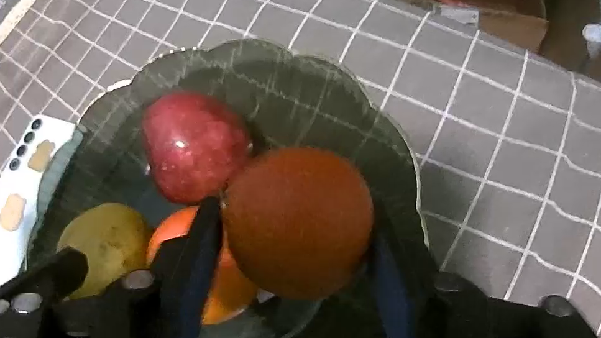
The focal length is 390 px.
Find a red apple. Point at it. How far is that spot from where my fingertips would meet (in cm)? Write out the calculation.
Where the fingertips would meet: at (295, 219), depth ~ 12.9 cm
Red apple: at (194, 148), depth ~ 20.1 cm
Ahead = object depth - fingertip depth = 20.1 - 12.9 = 7.2 cm
Right of the fingertips ~ -5.4 cm
Down from the fingertips ~ -1.8 cm
Distance = sqrt(ahead**2 + right**2 + down**2) = sqrt(7.2**2 + (-5.4)**2 + (-1.8)**2) = 9.2 cm
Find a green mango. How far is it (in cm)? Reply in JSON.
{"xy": [104, 245], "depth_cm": 18.6}
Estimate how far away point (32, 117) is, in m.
0.313
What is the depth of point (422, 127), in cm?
23.5
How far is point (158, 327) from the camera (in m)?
0.065
